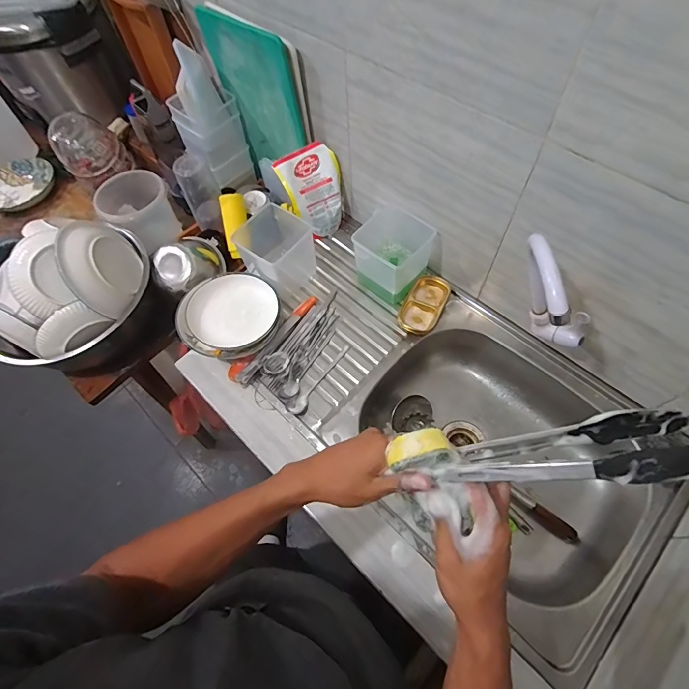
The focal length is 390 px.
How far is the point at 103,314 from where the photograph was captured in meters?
0.803

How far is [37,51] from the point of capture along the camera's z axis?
1057 mm

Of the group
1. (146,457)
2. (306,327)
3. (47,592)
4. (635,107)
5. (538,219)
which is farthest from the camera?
(146,457)

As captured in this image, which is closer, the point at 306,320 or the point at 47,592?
the point at 47,592

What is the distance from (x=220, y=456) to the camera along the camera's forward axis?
5.071 feet

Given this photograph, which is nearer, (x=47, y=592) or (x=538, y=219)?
(x=47, y=592)

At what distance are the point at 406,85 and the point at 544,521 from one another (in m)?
0.867

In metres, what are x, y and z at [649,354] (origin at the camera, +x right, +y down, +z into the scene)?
(0.517, 0.017, 0.659)

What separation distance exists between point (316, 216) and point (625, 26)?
0.648 metres

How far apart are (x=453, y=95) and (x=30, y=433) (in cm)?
196.6

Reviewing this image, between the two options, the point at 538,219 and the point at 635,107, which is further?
the point at 538,219

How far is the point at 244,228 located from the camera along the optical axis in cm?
86.7

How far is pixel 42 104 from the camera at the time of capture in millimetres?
1206

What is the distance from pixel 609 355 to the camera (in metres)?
0.713

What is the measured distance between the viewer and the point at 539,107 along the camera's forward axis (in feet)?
1.729

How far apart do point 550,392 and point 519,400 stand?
89 millimetres

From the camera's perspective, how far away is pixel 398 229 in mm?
924

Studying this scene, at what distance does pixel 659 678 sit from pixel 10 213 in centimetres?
175.6

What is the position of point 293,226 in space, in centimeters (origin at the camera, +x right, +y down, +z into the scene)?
(-12.8, -29.5, 97.1)

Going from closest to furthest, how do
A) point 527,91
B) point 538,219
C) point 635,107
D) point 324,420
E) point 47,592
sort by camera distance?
point 47,592
point 635,107
point 527,91
point 538,219
point 324,420

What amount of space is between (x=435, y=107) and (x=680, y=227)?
39.5 cm

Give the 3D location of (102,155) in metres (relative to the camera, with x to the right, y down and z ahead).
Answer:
(-0.677, -0.530, 1.090)

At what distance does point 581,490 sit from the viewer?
810mm
